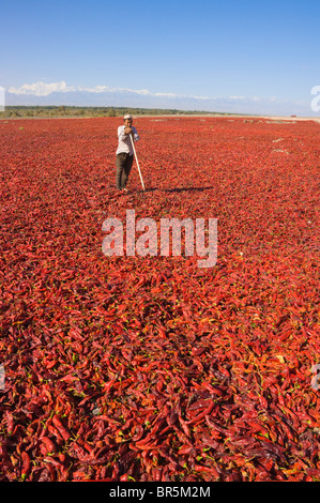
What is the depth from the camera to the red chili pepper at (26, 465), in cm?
314.8
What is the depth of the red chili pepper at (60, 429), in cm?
347.9
